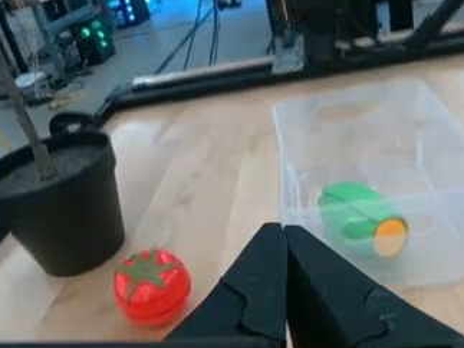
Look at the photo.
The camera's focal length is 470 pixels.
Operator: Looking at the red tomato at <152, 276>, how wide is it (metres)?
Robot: 0.054 metres
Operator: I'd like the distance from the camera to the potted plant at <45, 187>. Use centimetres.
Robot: 35.5 centimetres
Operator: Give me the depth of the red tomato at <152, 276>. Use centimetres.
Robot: 32.5 centimetres
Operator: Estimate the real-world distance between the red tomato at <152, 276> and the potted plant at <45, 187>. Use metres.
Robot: 0.112 metres
